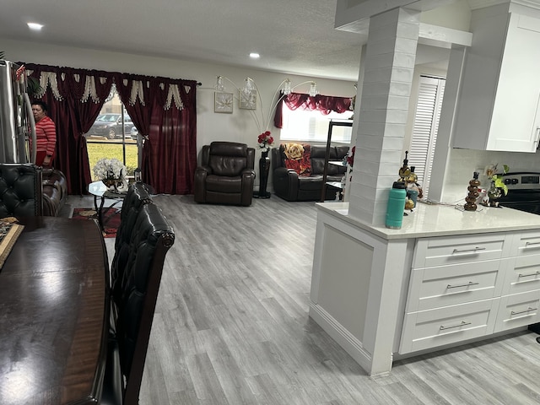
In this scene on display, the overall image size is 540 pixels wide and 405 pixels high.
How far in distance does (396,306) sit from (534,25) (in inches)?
81.6

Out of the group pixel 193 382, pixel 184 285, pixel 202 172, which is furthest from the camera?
pixel 202 172

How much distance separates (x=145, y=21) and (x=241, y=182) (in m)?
2.88

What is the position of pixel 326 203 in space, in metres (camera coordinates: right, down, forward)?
(0.39, 0.01, 2.60)

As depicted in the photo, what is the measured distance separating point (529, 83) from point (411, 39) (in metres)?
1.19

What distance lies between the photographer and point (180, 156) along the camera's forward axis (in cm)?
666

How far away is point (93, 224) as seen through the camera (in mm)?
2111

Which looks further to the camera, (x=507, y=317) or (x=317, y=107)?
(x=317, y=107)

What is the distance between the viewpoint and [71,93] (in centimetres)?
578

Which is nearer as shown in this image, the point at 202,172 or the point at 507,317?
the point at 507,317

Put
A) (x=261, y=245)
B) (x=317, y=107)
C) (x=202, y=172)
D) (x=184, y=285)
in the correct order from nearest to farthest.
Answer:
(x=184, y=285) → (x=261, y=245) → (x=202, y=172) → (x=317, y=107)

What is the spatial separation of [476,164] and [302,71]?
171 inches

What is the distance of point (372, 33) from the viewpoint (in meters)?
2.16

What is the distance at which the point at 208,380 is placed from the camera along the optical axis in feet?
6.64

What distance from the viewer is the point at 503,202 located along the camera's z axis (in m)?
3.15

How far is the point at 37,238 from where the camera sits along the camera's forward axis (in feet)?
5.98

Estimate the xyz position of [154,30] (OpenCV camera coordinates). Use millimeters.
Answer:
(-1281, -1910, 4184)

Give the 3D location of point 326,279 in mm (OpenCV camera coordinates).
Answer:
(383, 526, 2564)

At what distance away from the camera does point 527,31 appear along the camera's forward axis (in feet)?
8.14

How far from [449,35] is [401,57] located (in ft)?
2.77

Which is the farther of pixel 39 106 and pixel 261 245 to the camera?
pixel 39 106

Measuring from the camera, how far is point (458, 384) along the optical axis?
2105 millimetres

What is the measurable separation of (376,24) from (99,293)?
1959 millimetres
